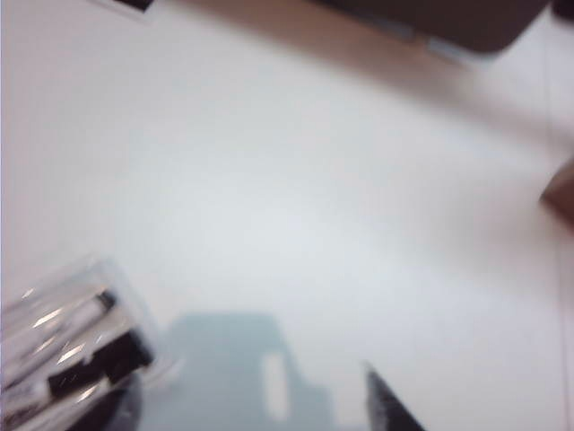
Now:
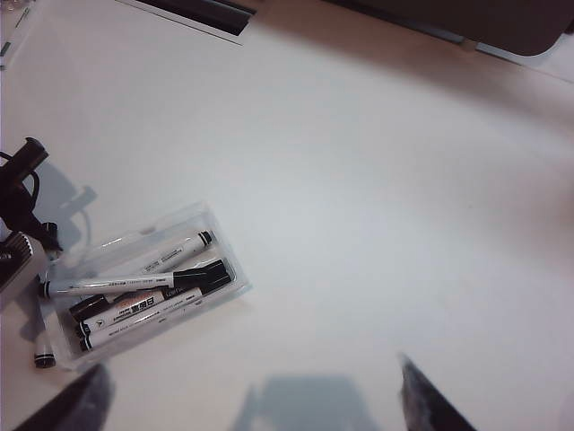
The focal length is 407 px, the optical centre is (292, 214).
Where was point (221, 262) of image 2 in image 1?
[129, 336]
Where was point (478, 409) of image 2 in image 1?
out of view
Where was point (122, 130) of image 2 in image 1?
out of view
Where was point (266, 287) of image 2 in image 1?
[198, 361]
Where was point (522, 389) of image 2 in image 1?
out of view
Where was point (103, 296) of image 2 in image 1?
out of view
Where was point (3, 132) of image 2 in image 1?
out of view
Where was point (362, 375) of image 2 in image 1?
out of view
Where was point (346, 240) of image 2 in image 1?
[299, 282]
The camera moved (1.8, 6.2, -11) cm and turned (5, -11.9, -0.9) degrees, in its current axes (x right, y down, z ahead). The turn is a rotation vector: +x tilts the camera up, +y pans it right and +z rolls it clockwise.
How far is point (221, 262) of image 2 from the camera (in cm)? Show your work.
In image 1: (129, 336)
Lens distortion: small
Without the rotation = (129, 336) rotated by (-5, 11.9, 0.9) degrees = (216, 365)
Disparity in y = 365 - 262 = 103 px
Pixels from centre = 365 - 214 = 151 px
Depth = (focal length × move down - pixels from centre × move ahead) / disparity = (407 × 6.2 - 151 × (-11)) / 103 = (2523.4 - (-1661)) / 103 = 4184.4 / 103 = 40.6 cm
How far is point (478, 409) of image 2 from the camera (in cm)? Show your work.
In image 1: out of view, so can't triangulate
Depth by eye ≈ 37.6 cm
